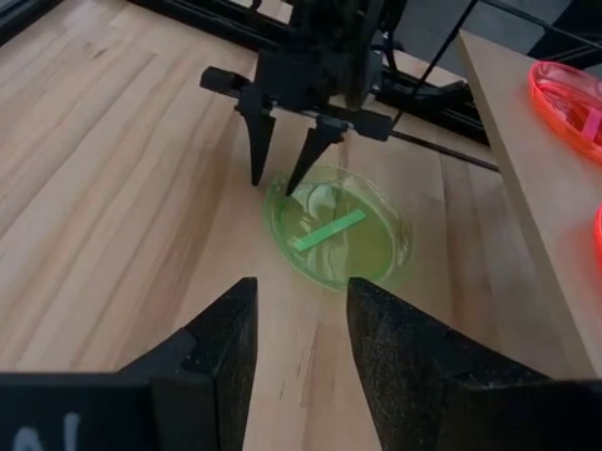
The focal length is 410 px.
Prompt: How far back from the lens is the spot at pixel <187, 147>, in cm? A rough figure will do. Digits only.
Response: 41

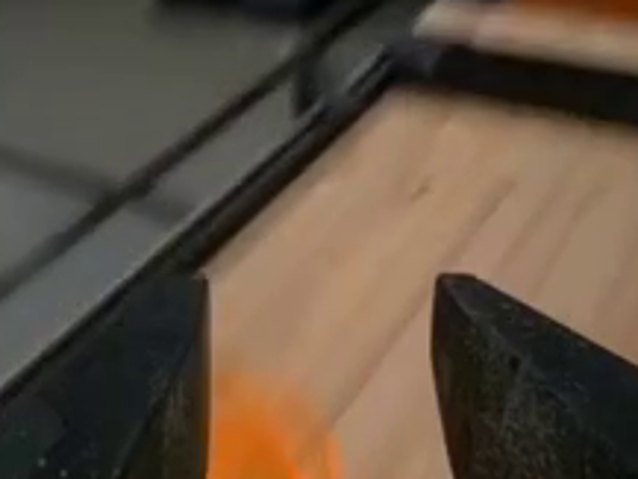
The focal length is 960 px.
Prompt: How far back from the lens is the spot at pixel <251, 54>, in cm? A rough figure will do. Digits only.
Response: 300

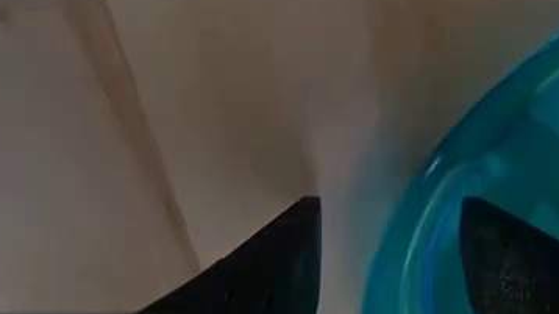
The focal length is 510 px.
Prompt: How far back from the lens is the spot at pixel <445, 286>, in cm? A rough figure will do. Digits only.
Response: 13

